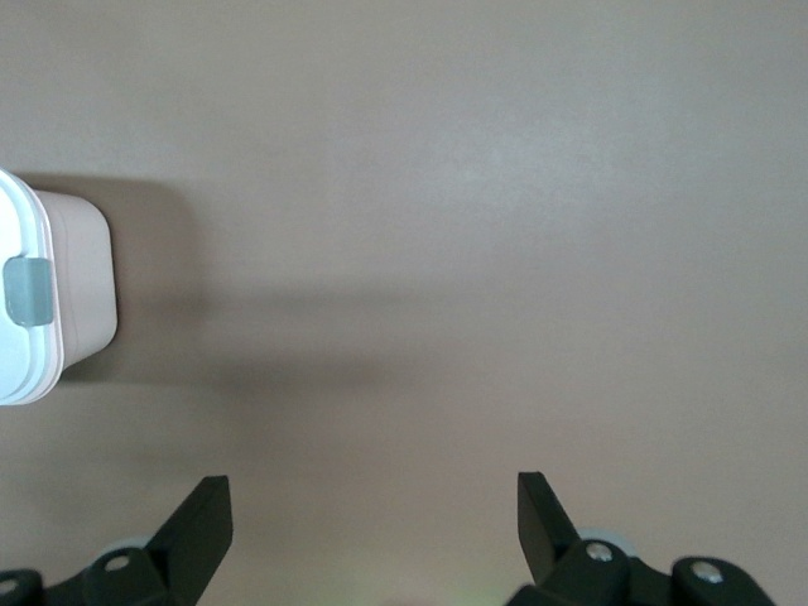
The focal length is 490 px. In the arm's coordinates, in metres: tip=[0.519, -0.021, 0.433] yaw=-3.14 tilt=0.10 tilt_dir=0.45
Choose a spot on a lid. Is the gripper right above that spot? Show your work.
Lid: pixel (29, 344)
Where the gripper would land: (425, 298)
Error right in the image: about -0.337 m
Error up in the image: about -0.011 m
Image right, in the arm's axes = (cos(yaw), sin(yaw)) = (cos(-3.14), sin(-3.14)) = (-1.000, -0.002)
Image up, in the arm's axes = (-sin(yaw), cos(yaw)) = (0.002, -1.000)
Move = error right * image right + error up * image up = -0.337 * (-1.000, -0.002) + (-0.011) * (0.002, -1.000) = (0.337, 0.012) m
New position = tip + move = (0.519, -0.021) + (0.337, 0.012) = (0.856, -0.009) m
Length of the move = sqrt(0.337^2 + 0.012^2) = 0.337 m
Lined up (within 0.02 m)? 0.337 >= 0.02, so no
